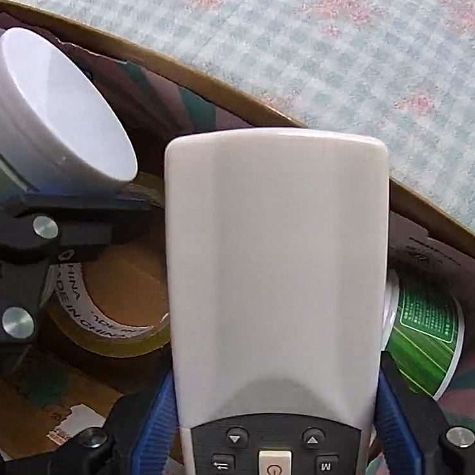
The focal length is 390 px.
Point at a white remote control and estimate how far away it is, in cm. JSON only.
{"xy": [276, 285], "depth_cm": 9.7}
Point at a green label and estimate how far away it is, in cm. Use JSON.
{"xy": [426, 336], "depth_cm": 15.7}
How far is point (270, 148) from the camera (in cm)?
9.2
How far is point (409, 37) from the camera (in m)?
0.234
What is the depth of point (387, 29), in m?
0.235
